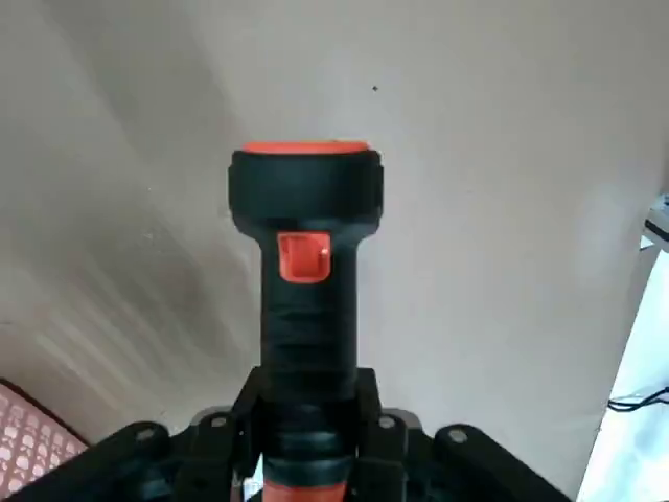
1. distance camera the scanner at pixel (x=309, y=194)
10.7 centimeters.
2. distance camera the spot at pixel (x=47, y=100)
26.9 centimeters.
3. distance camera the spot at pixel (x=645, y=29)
30.9 centimeters.
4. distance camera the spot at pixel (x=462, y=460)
9.3 centimeters.
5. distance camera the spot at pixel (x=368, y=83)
29.7 centimeters.
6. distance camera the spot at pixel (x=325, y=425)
12.0 centimeters.
